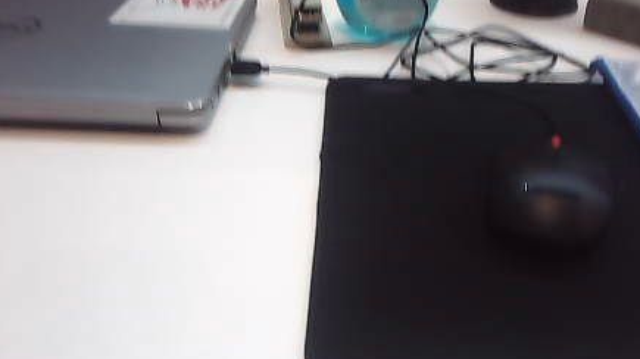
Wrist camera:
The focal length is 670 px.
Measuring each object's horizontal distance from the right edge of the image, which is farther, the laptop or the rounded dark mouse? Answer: the laptop
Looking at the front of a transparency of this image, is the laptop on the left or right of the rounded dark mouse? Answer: left
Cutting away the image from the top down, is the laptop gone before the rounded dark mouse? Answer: yes
